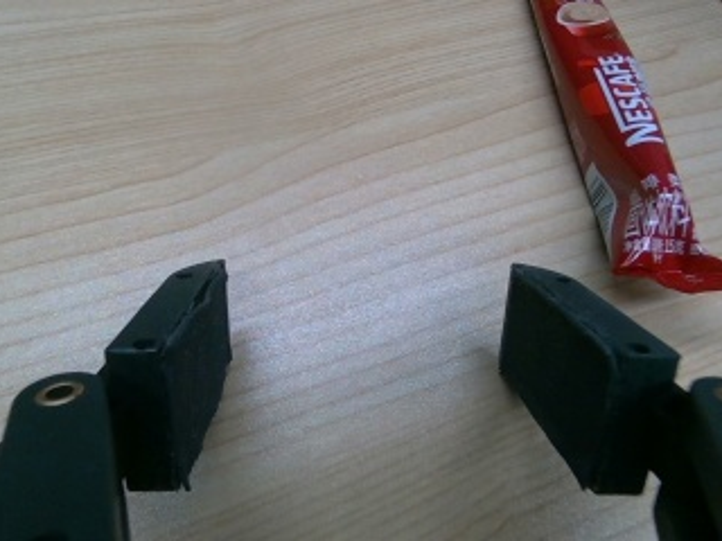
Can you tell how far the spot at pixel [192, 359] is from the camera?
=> 7 centimetres
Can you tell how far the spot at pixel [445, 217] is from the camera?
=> 13 centimetres
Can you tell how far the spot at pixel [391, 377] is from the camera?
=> 11 centimetres
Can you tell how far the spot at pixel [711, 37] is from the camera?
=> 18 centimetres
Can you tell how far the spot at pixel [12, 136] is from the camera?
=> 13 centimetres
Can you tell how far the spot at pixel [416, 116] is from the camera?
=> 15 centimetres
